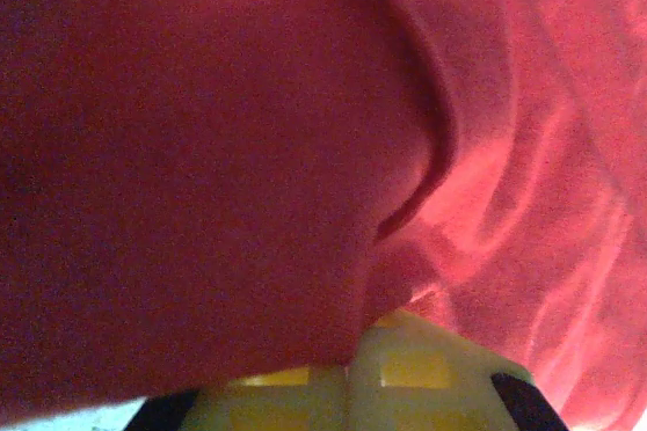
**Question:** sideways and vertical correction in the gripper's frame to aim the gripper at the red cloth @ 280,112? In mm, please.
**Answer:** Move the gripper 15 mm left and 36 mm up.

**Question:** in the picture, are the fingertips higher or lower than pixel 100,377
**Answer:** The fingertips are higher in the picture.

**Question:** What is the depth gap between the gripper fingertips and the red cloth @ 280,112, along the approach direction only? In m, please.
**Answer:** 0.03 m forward.

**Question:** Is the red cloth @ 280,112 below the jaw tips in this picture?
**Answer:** No.

